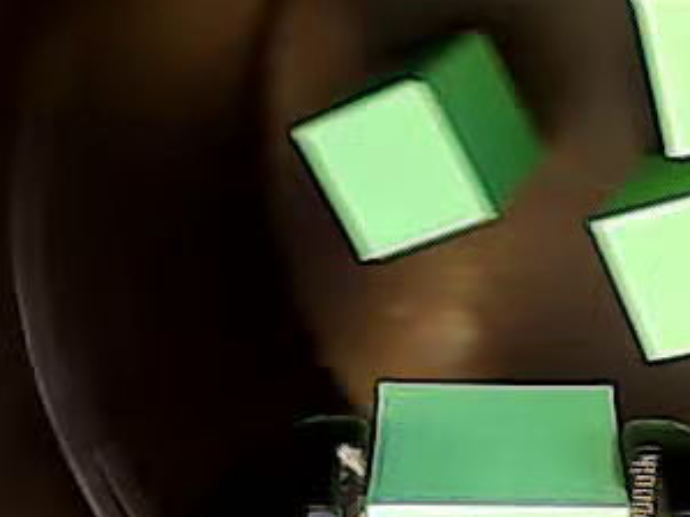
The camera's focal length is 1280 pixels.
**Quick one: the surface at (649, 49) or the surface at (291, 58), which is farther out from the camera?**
surface at (291, 58)

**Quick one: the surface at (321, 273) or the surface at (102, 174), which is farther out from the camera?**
surface at (321, 273)

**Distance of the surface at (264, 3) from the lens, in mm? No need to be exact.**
214

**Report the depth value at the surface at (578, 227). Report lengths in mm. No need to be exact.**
217

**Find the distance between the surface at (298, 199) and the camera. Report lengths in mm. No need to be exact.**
236

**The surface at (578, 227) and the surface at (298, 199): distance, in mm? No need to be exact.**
53

